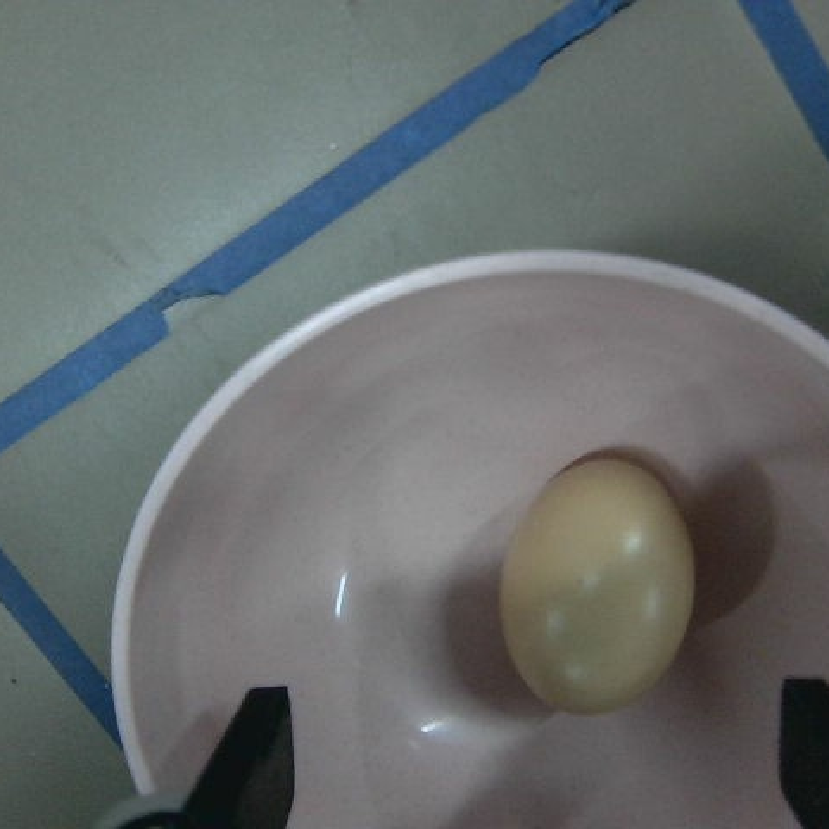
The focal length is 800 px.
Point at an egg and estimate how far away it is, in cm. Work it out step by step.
Position in the image: (594, 596)
Edge pixels: (596, 460), (596, 712)
Size in pixels = 712 − 460 = 252 px
Physical size ≈ 5.4 cm
Distance = focal length × physical size / size in pixels = 800 × 5.4 / 252 = 17.1 cm
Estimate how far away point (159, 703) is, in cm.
14.9
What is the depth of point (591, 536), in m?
0.172
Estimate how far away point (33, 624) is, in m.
0.214
